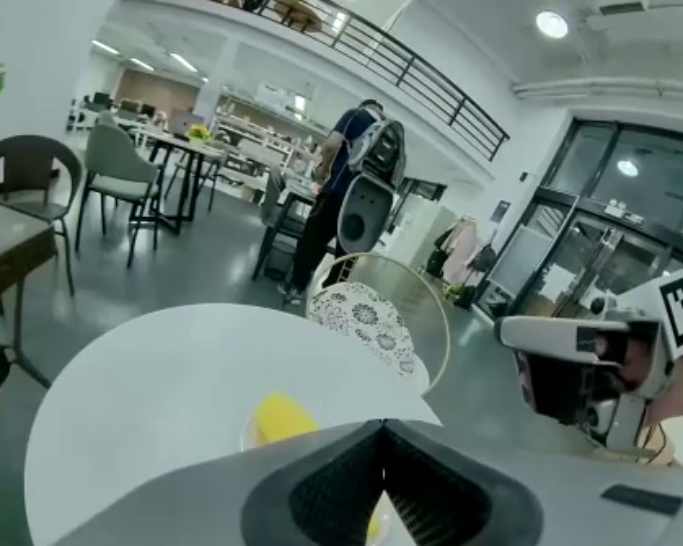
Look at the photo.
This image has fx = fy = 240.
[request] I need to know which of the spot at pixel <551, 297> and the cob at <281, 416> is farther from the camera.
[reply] spot at pixel <551, 297>
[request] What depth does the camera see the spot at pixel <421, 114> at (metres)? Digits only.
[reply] 3.972
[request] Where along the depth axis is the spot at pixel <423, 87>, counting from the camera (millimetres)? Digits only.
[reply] 3971
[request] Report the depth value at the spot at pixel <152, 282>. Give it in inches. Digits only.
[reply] 54.3
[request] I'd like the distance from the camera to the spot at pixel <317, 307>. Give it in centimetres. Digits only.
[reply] 78.8
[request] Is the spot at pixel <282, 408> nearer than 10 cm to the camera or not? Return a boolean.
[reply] false
